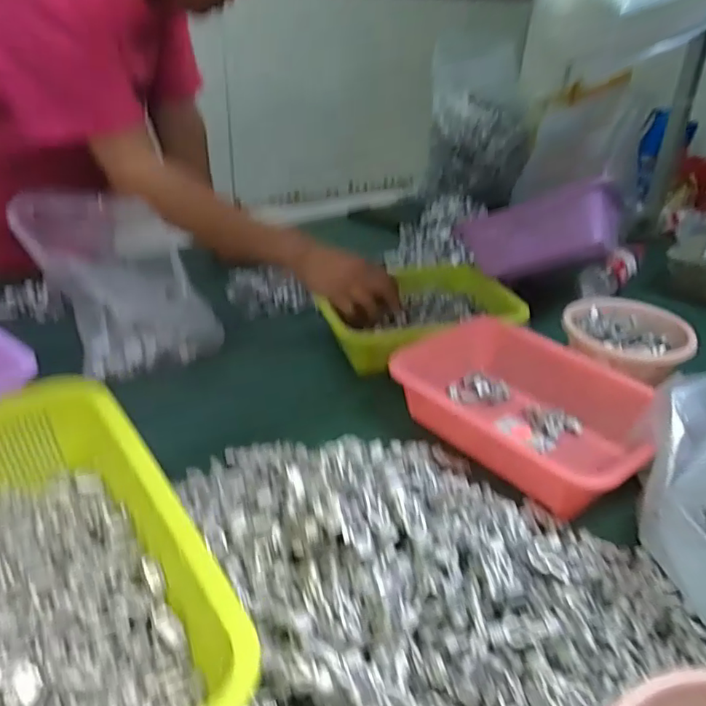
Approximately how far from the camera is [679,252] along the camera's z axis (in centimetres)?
103.8

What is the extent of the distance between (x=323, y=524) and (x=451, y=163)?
107.0cm

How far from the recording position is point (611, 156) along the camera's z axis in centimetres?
116.7

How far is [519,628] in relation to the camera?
380 mm

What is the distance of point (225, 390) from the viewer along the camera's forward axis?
69.8cm

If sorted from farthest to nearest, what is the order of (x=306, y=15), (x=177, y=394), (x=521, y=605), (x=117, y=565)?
(x=306, y=15) > (x=177, y=394) > (x=521, y=605) > (x=117, y=565)

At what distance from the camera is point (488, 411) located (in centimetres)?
68.4

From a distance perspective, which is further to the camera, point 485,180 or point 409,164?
point 409,164

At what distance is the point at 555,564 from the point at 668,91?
1135 millimetres

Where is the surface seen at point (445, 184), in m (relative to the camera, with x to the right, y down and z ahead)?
(0.205, -0.375, 1.291)

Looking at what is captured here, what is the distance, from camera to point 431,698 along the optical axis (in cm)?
35.4

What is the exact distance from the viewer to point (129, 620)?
1.046 feet

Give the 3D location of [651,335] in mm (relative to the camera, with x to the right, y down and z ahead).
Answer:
(369, -21, 718)

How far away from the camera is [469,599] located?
14.76 inches

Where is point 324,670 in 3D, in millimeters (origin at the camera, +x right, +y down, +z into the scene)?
(-16, 178, 324)

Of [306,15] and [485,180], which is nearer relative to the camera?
[485,180]

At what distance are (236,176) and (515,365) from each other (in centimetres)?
162.6

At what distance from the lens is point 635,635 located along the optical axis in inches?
16.78

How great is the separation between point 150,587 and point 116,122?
0.590 meters

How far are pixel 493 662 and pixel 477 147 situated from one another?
1.052 m

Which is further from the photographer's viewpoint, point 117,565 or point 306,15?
point 306,15

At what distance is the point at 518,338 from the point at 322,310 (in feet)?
0.806

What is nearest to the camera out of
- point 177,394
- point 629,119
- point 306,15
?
point 177,394
